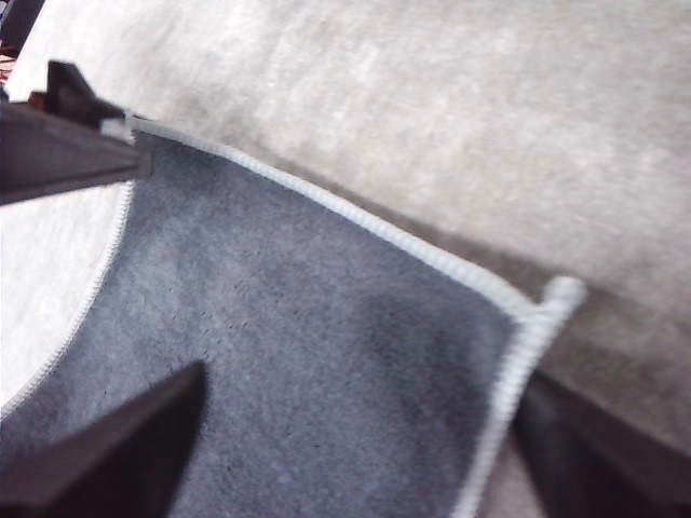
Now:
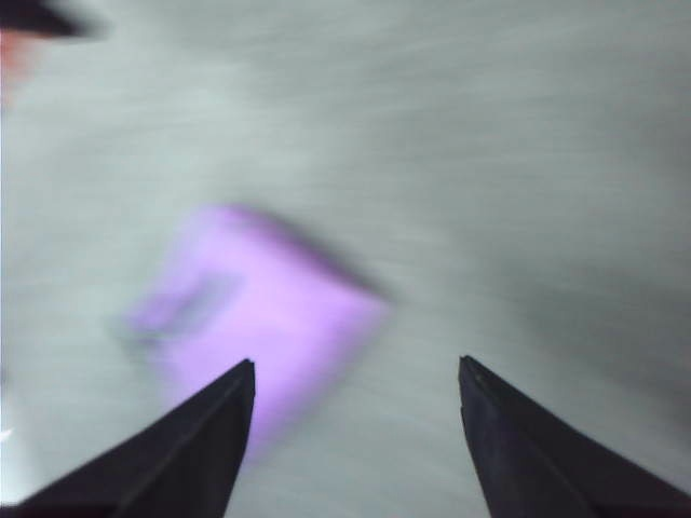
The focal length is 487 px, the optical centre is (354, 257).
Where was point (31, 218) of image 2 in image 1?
out of view
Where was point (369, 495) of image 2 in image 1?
out of view
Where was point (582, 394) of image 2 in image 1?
out of view
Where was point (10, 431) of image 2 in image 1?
out of view
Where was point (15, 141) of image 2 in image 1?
out of view
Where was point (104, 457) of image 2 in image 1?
on the gripper
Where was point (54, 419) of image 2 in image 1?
out of view
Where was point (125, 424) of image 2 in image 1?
out of view
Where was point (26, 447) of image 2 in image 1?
out of view
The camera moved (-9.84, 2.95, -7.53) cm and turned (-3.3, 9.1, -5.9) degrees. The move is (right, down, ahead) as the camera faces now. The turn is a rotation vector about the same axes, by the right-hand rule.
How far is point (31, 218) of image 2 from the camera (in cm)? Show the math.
Match in image 1: out of view, so can't triangulate
Estimated depth ≈ 44.0 cm
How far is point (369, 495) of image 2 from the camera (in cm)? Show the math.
Match in image 1: out of view, so can't triangulate
Estimated depth ≈ 23.5 cm
